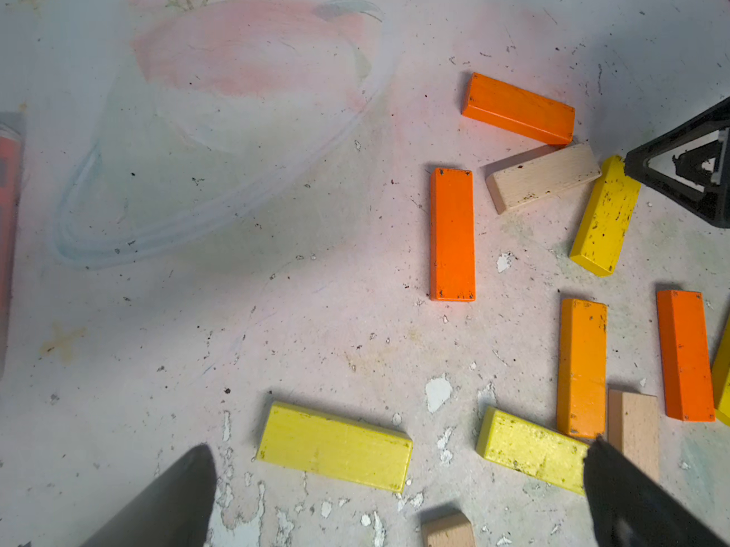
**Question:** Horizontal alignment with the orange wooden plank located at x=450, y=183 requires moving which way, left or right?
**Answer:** Right.

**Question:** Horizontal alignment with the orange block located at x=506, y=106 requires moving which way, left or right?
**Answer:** Right.

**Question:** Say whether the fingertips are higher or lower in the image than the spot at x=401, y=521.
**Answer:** Higher.

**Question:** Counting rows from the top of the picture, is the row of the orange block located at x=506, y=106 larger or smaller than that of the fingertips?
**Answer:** Smaller.

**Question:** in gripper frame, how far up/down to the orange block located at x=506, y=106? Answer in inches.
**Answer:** 1.5 inches up.

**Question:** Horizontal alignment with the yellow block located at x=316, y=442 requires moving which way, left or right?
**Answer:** Left.

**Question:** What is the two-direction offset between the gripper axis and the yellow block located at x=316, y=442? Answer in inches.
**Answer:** 2.0 inches left, then 4.6 inches down.

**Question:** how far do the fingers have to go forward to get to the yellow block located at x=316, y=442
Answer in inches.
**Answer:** Approximately 3.3 inches.

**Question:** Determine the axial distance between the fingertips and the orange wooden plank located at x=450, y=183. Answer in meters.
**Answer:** Approximately 0.192 meters.

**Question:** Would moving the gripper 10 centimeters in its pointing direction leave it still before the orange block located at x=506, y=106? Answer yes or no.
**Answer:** Yes.

